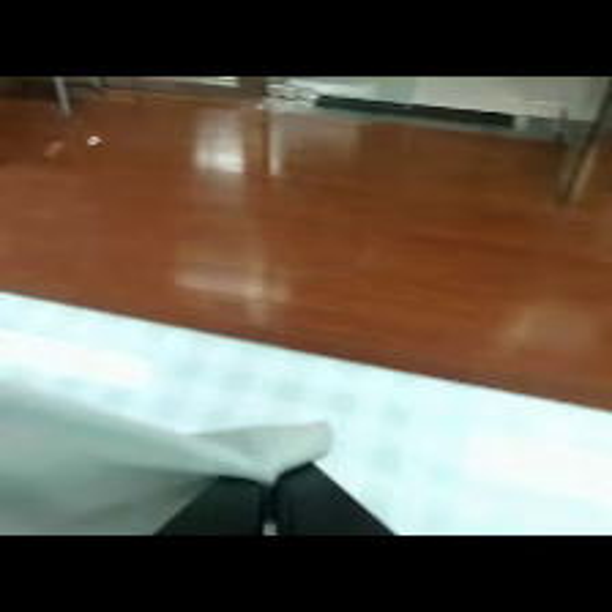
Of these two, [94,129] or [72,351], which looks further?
[94,129]

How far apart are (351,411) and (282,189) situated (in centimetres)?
67.5

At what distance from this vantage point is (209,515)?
141mm

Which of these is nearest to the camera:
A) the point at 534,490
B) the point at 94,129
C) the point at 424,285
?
the point at 534,490

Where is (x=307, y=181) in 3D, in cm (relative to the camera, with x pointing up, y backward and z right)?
(35.2, -139.1, 9.2)

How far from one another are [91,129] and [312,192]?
2.054 ft

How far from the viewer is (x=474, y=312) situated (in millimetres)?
1082

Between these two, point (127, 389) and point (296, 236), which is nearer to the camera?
point (127, 389)

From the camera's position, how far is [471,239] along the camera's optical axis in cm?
123.2

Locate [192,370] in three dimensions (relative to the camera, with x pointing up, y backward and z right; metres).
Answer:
(-0.043, -0.895, -0.104)

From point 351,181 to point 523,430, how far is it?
748mm

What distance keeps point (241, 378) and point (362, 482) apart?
0.222 meters

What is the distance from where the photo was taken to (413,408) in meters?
0.851

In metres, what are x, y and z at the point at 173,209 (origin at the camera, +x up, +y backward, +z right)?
(0.279, -1.330, -0.196)

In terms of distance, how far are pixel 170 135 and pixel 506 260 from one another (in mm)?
862

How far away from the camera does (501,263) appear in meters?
1.178

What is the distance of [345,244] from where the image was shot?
1.223 metres

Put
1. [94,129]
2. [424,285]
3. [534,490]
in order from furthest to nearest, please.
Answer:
[94,129]
[424,285]
[534,490]

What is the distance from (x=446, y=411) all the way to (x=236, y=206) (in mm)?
690

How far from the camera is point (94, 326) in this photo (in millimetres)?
959

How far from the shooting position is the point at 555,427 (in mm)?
821

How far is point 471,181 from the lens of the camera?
1378 millimetres
